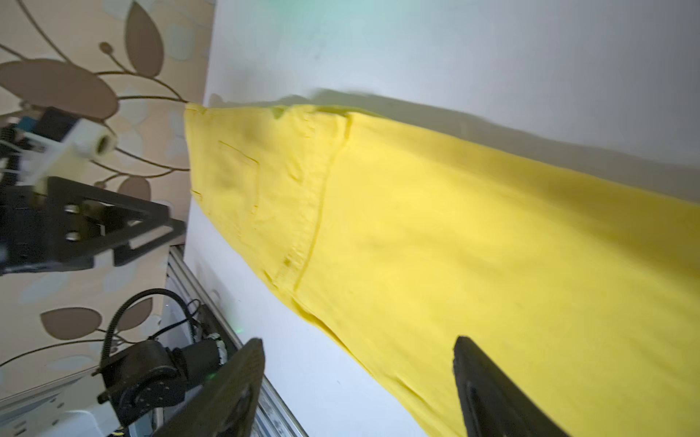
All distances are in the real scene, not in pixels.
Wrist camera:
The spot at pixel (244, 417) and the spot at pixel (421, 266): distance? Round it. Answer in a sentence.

It's about 15cm.

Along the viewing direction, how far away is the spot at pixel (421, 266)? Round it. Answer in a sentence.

The camera is 20cm from the spot at pixel (421, 266).

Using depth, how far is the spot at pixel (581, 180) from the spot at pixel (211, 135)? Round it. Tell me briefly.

Looks like 48cm.

